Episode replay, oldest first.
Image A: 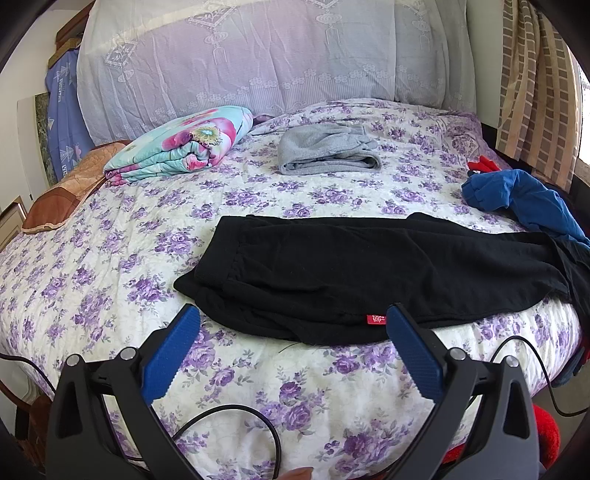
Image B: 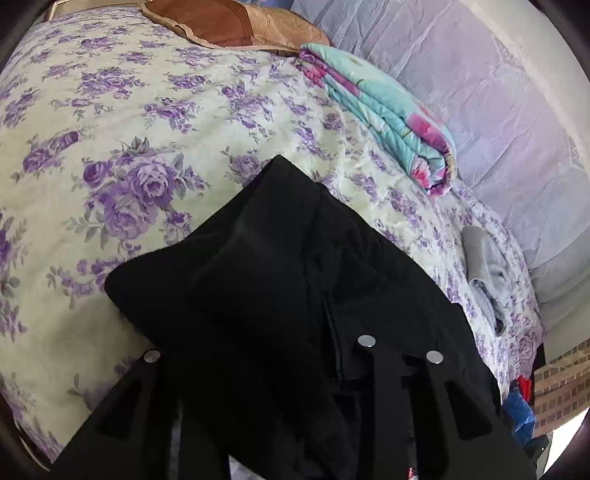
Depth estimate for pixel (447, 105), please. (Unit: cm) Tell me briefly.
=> Close to 52.7 cm.
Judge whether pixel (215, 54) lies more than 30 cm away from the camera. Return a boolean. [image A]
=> True
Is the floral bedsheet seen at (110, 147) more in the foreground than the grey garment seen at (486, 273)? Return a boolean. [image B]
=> True
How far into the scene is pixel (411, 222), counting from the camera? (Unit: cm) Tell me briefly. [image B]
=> Roughly 26.7 cm from the viewpoint.
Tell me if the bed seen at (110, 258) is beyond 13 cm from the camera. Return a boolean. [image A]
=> True
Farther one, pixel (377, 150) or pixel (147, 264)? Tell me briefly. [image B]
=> Pixel (377, 150), by depth.
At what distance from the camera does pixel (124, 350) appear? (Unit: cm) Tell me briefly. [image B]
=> Its depth is about 6.3 cm.
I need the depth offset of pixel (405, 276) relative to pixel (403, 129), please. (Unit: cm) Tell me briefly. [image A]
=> Around -44.4 cm, I think.
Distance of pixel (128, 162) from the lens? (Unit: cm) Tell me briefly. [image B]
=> Estimated at 9.6 cm.
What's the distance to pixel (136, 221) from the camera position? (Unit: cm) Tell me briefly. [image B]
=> Close to 9.0 cm.
